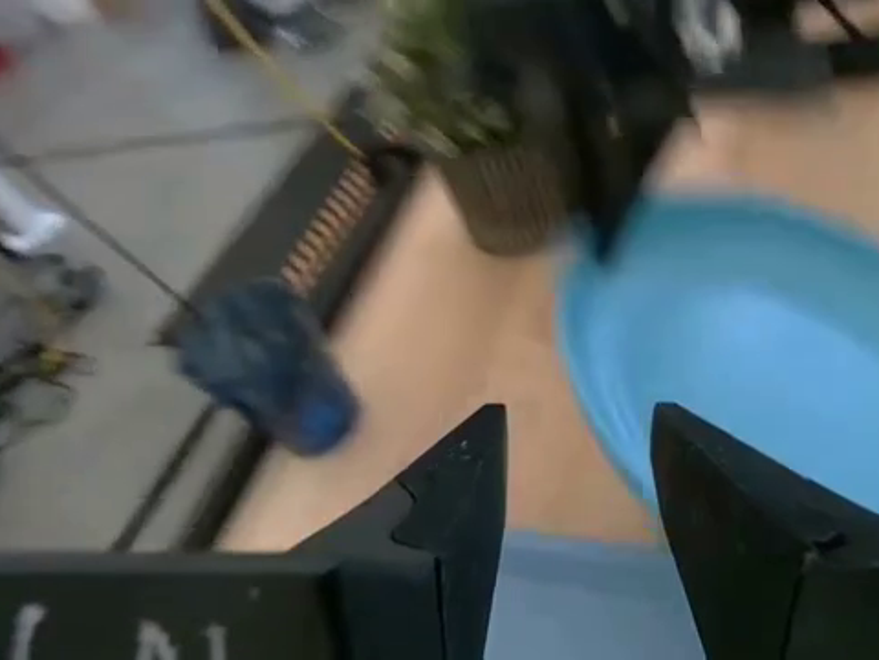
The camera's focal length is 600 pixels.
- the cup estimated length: 136 millimetres
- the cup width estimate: 77 millimetres
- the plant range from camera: 438 millimetres
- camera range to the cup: 375 millimetres
